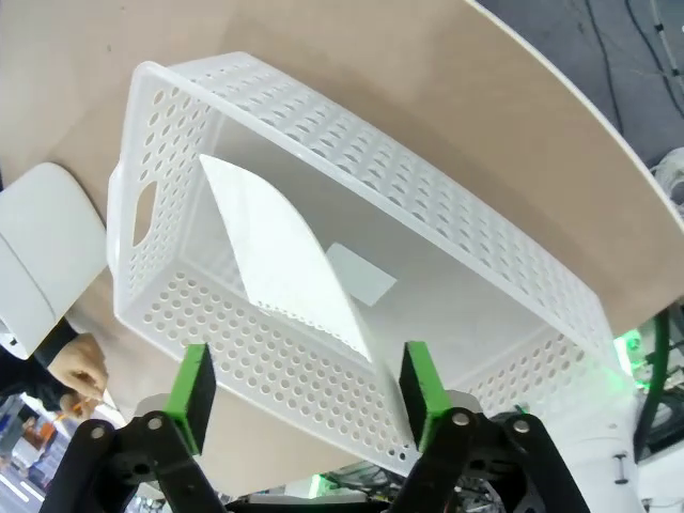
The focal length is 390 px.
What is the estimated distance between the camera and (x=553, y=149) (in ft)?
0.574

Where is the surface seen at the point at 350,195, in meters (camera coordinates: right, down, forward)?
(0.004, -0.042, 0.226)

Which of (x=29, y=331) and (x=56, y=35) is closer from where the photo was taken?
(x=56, y=35)

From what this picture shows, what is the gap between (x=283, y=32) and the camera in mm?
175

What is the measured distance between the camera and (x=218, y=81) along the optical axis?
140 millimetres

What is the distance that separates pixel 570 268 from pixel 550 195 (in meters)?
0.055

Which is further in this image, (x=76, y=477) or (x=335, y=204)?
(x=335, y=204)

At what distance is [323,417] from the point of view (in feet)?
0.975

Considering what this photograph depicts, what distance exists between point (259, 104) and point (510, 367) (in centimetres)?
24.4

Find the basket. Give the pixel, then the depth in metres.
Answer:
[353,161], 0.149 metres

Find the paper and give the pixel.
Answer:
(279,251)

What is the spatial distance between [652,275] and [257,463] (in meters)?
0.666

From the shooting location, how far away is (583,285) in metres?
0.212

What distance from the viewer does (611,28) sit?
67.5cm

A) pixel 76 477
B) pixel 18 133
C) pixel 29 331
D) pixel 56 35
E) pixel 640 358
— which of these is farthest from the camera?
pixel 640 358

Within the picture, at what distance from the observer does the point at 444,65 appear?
0.166m

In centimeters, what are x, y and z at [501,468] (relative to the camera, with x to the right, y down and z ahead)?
(4.3, 5.5, 8.9)

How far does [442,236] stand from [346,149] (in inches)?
2.07

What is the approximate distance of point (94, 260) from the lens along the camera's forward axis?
0.313 m
